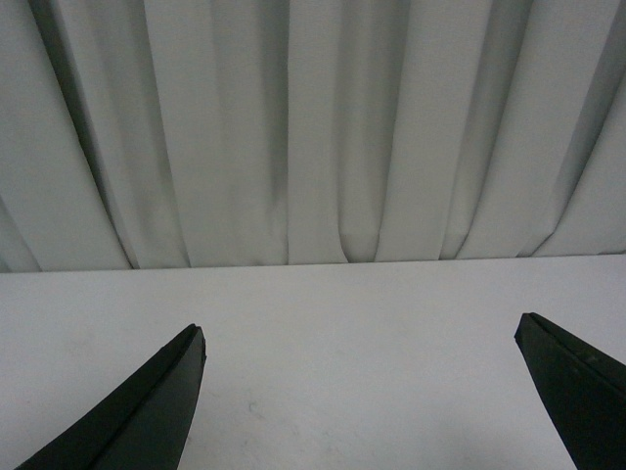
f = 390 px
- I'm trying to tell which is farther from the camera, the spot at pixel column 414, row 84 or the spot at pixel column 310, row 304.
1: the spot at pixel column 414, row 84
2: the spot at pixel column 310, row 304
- 2
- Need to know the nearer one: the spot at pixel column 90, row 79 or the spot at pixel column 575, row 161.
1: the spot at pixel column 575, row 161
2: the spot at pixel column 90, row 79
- 2
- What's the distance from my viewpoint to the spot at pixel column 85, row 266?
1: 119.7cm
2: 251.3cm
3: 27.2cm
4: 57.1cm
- 4
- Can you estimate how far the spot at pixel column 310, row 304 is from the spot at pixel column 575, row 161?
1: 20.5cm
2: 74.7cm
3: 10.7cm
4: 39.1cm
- 4
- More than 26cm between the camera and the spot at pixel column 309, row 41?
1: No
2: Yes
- 2
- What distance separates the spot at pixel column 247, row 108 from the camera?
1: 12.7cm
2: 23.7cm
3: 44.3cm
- 3
